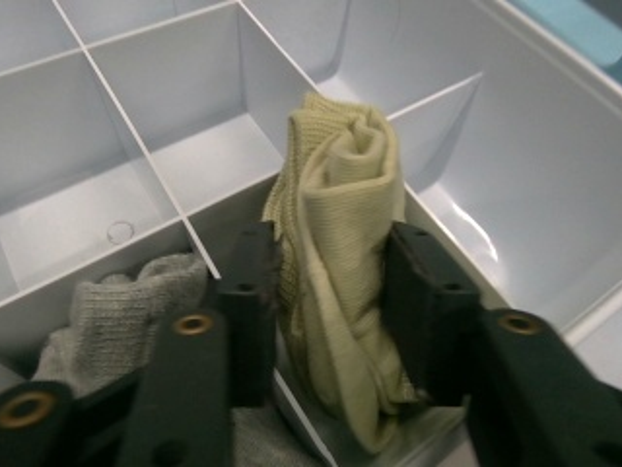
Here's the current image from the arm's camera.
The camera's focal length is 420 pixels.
Prompt: Is it the case that the rolled yellow cloth at [343, 242] is closer to the camera than the point at [59, 267]? Reply YES or NO.
Response: YES.

Prompt: Depth estimate for the point at [207, 209], please. No need to be exact.
Response: Roughly 117mm.

Prompt: Can you tell how far the point at [263, 359] is from the camera? No need to be exact.
Response: Roughly 73mm.

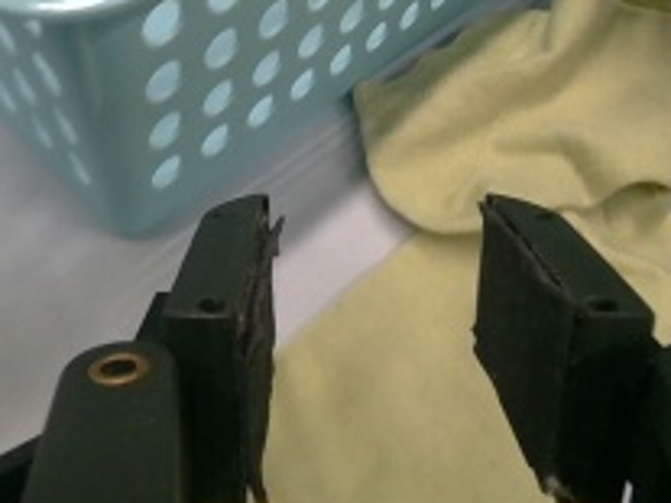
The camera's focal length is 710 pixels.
Prompt: Is it the case that the point at [157, 381] is closer to the camera than the cloth at [526, 131]? Reply YES or NO.
Response: YES.

Prompt: Depth estimate for the point at [199, 98], please. No need to be exact.
Response: Roughly 149mm.

Prompt: Can you tell how far the point at [455, 180] is from the camera? No need to be exact.
Response: Roughly 198mm.

